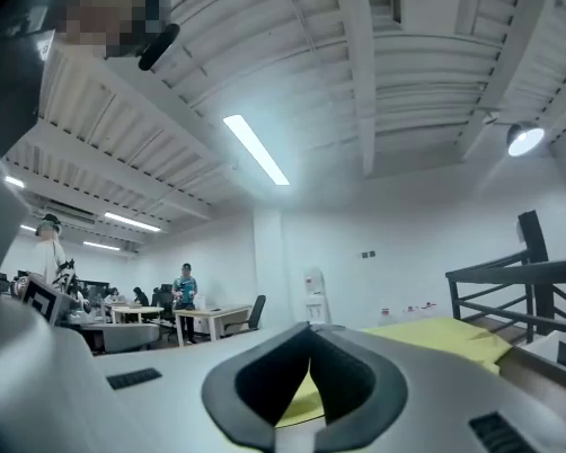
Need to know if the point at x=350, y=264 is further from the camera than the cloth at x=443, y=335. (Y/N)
Y

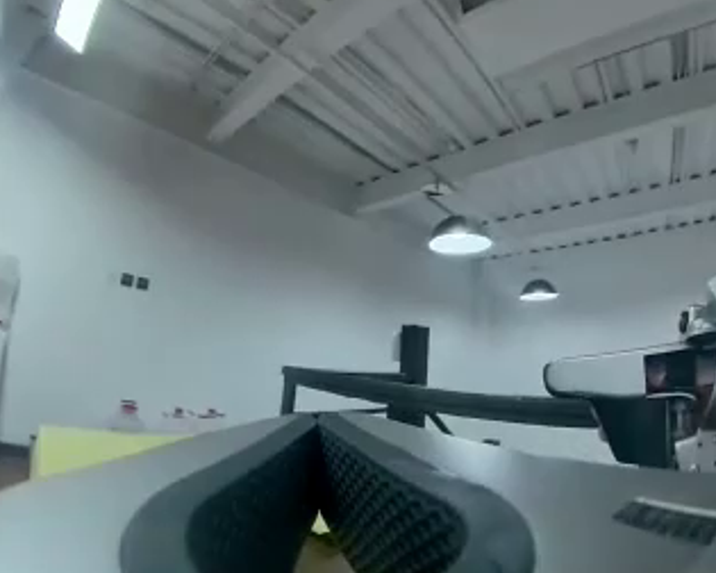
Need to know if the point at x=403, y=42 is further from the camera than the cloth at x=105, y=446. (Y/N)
Y

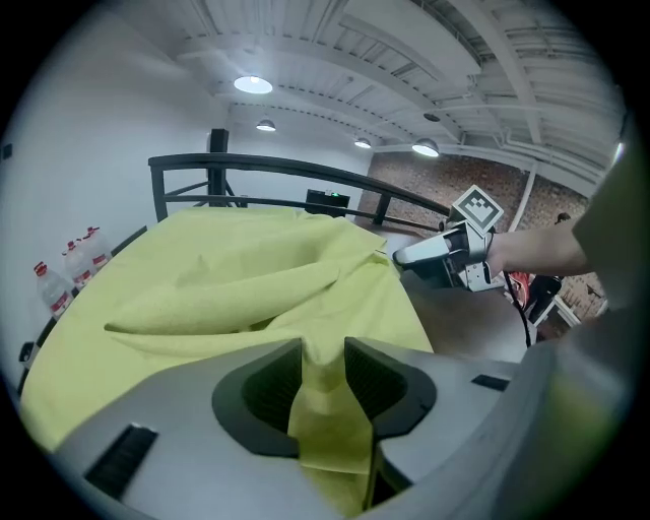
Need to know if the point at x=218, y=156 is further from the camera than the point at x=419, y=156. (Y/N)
N

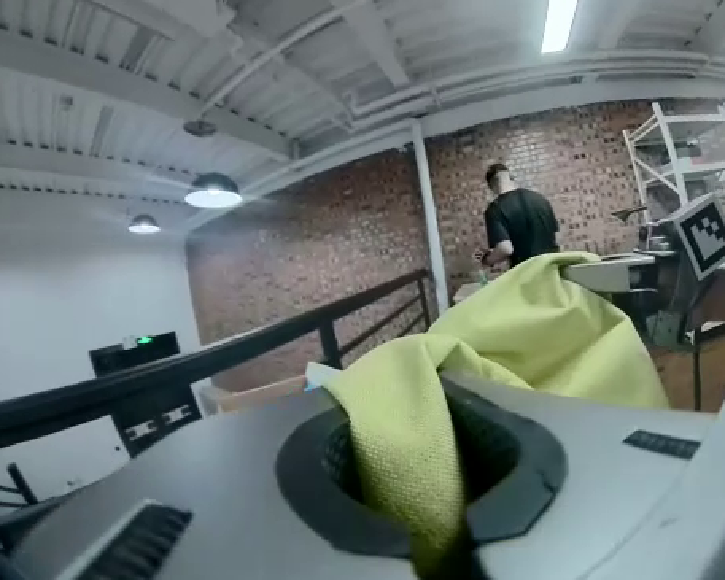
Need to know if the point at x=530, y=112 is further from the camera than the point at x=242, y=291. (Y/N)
N

